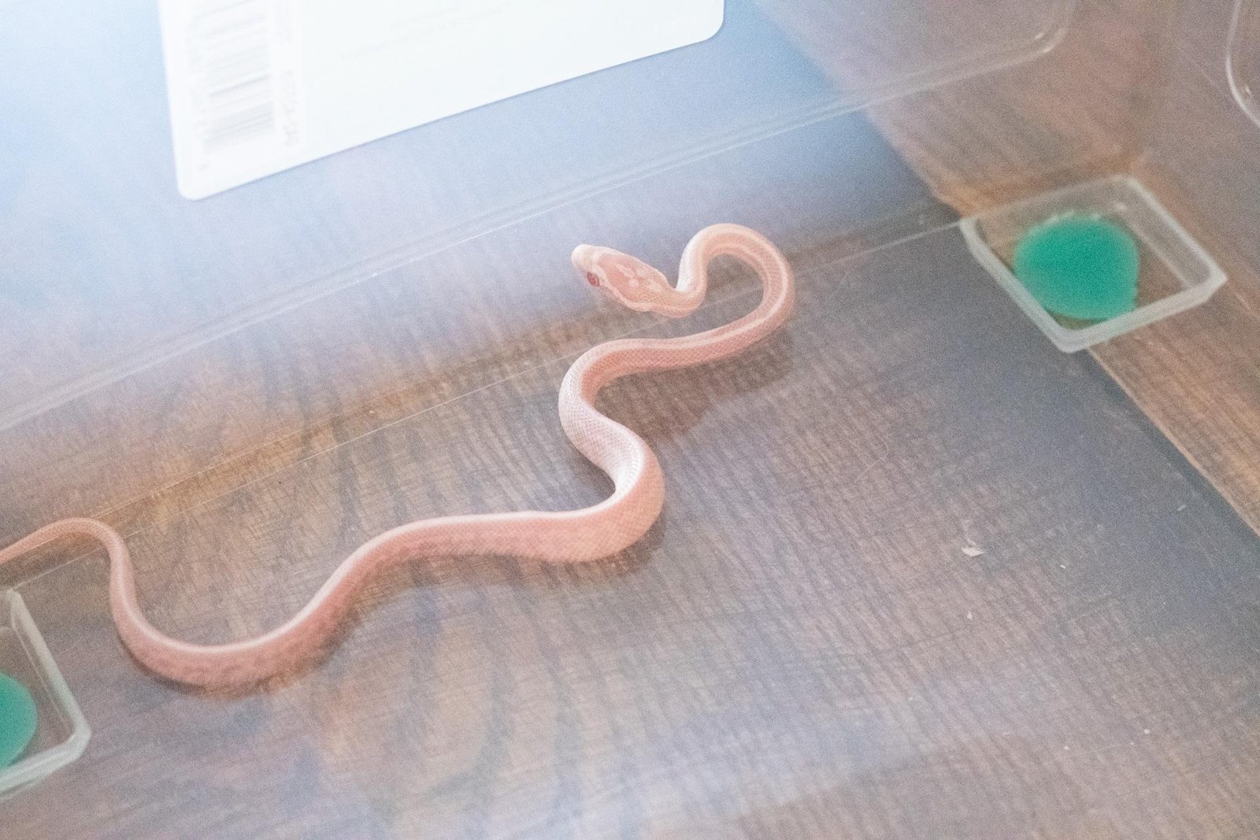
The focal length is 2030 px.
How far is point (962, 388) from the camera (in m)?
0.299
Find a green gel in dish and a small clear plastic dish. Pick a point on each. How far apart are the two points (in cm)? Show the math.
Green gel in dish: pixel (1080, 267), depth ≈ 31.6 cm
Small clear plastic dish: pixel (1124, 208), depth ≈ 32.4 cm
Offset across the image ≈ 1.3 cm
Depth offset = 32.4 - 31.6 = 0.8 cm
Straight-line distance = √(offset across the image² + depth offset²) = √(1.3² + 0.8²) = 1.5 cm
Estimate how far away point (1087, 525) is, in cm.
28.5
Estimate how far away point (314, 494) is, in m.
0.288
